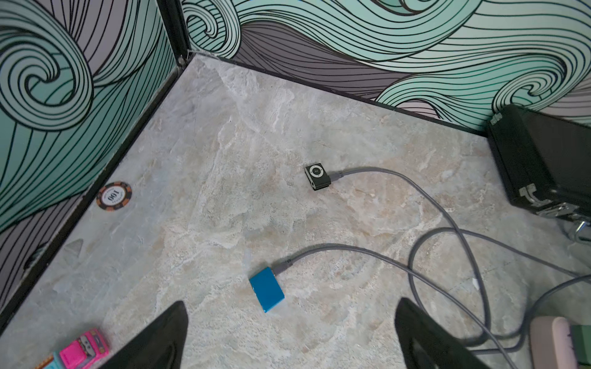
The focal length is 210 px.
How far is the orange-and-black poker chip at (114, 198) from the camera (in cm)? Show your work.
True size ~ 4.0 cm
Opposite edges: (108, 183), (119, 209)
Apparent size = sqrt((119 - 108)**2 + (209 - 183)**2) = 28 px
Depth = focal length * true size / apparent size = 210 * 4.0 / 28 = 30.0 cm
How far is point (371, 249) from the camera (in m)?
0.307
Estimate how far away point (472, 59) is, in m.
0.390
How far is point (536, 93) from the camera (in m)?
0.417
